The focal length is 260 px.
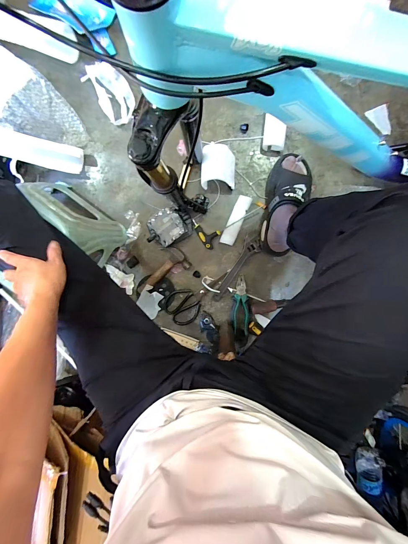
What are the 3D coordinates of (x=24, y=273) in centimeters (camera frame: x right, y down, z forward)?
(-31.7, 0.2, 45.2)

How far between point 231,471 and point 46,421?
215mm

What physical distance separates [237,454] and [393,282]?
25.4cm

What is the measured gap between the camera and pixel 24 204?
21.51 inches

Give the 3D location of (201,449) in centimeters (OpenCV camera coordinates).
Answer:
(-0.3, 19.3, 27.8)

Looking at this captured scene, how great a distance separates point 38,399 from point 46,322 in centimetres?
10.9

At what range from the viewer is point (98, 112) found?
0.747 m

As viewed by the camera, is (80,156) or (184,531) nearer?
(184,531)

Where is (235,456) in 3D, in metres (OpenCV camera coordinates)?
(0.033, 0.192, 0.267)

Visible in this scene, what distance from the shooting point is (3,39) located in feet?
2.388

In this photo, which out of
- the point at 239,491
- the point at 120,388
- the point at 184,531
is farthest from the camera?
the point at 120,388

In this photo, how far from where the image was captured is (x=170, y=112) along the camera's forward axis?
0.289 metres

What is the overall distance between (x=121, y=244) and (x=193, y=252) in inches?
8.59

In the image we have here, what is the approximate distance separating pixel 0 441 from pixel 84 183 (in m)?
0.698

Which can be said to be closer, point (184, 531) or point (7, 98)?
point (184, 531)

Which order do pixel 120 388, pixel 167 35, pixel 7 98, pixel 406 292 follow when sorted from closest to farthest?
1. pixel 167 35
2. pixel 406 292
3. pixel 120 388
4. pixel 7 98

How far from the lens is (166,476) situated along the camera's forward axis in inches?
10.32

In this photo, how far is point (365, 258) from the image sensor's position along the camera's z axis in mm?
297

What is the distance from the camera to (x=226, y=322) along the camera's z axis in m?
0.760

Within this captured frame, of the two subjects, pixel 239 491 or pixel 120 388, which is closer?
pixel 239 491

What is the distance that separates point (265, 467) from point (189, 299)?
56.3 centimetres

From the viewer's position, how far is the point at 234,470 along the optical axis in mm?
258

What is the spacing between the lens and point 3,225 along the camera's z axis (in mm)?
500
